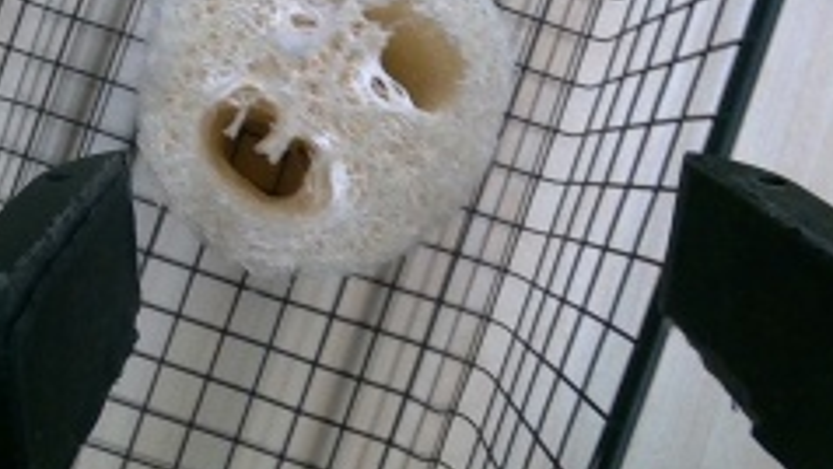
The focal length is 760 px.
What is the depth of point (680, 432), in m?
0.200
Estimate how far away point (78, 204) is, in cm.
8.2
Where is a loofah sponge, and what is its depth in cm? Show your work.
Pixel: (327, 82)
Edges: (152, 39), (491, 152)
Span in pixels = √((491 - 152)² + (152 - 39)²) = 357 px
True span ≈ 5.8 cm
Depth = focal length · true span / span in pixels = 760 · 5.8 / 357 = 12.3 cm
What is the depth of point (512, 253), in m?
0.201
